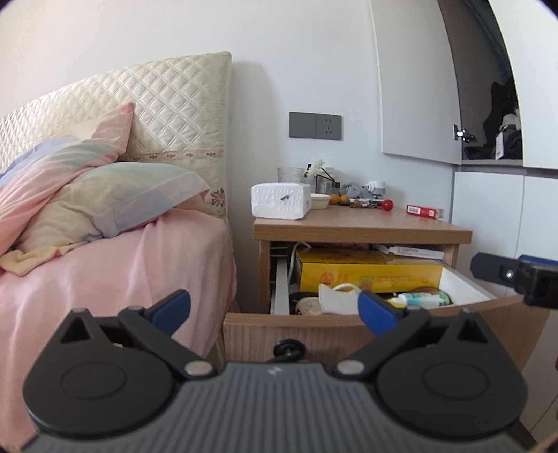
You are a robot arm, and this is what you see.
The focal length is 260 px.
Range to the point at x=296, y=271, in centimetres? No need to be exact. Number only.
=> 40
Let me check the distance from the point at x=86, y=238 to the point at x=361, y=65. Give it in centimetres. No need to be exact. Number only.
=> 91
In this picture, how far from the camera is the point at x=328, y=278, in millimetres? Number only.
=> 380
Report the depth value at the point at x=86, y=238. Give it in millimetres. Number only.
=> 291
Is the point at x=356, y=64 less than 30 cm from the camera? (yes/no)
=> no
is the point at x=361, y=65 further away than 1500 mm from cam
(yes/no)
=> no
